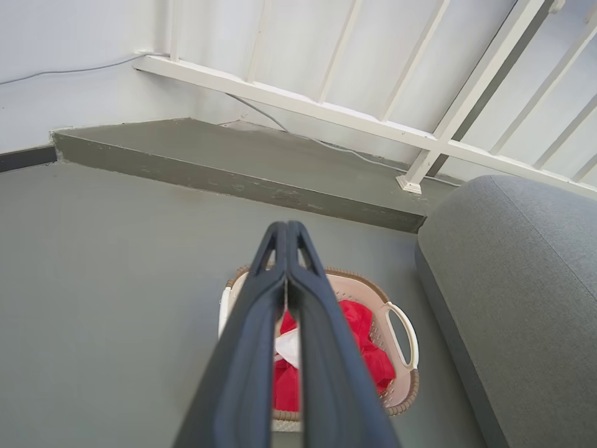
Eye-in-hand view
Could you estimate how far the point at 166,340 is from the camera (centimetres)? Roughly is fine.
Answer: approximately 50 cm
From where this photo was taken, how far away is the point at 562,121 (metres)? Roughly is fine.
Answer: approximately 0.97 m
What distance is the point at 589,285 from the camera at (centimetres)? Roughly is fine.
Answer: approximately 44 cm
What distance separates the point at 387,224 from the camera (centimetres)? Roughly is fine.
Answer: approximately 94 cm
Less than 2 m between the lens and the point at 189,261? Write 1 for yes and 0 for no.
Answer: 1
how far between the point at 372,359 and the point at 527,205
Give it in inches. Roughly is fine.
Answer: approximately 16 in
